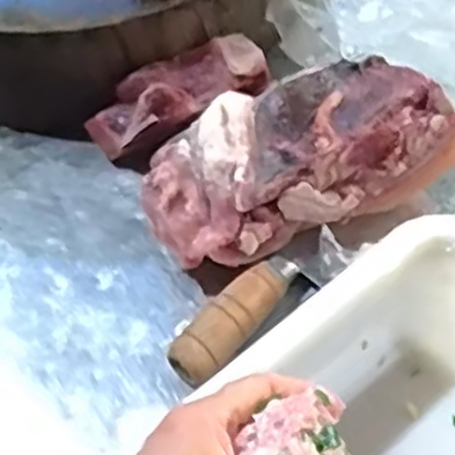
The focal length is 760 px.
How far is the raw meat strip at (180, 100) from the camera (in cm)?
56.9
